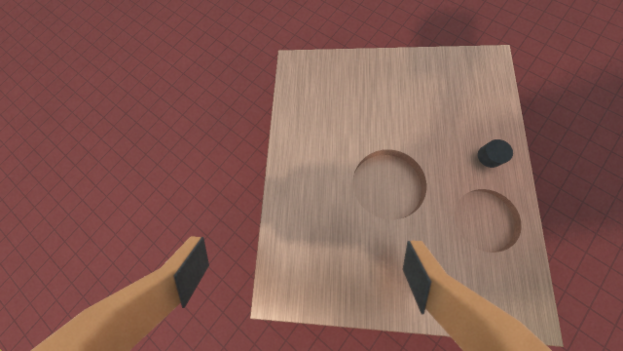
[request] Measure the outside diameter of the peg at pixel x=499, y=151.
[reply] around 1.4 cm
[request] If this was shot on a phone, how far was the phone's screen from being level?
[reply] around 16°
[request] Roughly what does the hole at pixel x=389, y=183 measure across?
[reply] around 4.4 cm
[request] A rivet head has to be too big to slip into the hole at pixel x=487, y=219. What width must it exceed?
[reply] around 3.5 cm
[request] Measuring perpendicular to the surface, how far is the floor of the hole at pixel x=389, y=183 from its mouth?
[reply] around 1.0 cm
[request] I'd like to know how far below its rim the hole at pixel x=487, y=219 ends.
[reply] around 0.5 cm
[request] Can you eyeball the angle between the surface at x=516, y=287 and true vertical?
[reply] around 90°
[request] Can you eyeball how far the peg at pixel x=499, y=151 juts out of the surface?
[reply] around 0.9 cm
